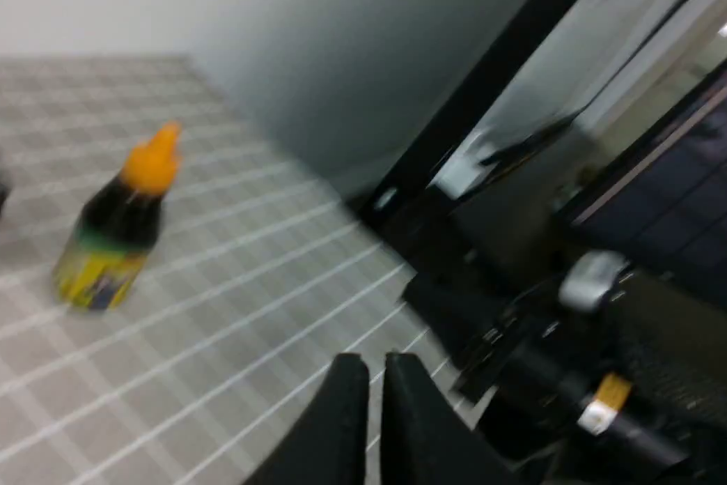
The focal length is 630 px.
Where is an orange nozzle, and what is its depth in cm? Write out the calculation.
Pixel: (151, 167)
Opposite edges: (137, 190), (178, 124)
Size in pixels = √((178 - 137)² + (190 - 124)²) = 78 px
True size ≈ 5.5 cm
Depth = focal length × true size / size in pixels = 630 × 5.5 / 78 = 44.4 cm
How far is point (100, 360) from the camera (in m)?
0.45
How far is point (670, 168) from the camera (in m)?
1.07
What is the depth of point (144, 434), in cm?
43.7
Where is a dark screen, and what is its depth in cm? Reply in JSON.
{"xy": [703, 191], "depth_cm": 109.2}
